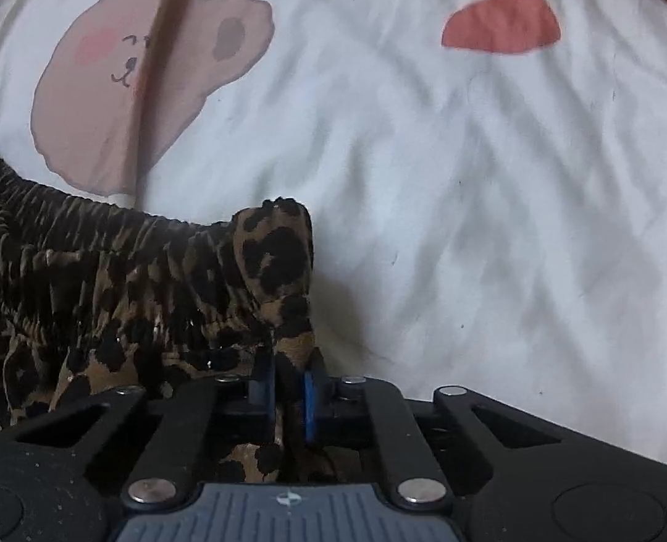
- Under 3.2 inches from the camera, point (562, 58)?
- No.
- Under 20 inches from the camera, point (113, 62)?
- Yes.
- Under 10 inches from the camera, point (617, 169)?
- Yes.
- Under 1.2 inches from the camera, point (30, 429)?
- No.
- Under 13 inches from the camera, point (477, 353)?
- Yes.
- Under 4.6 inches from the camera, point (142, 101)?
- No.
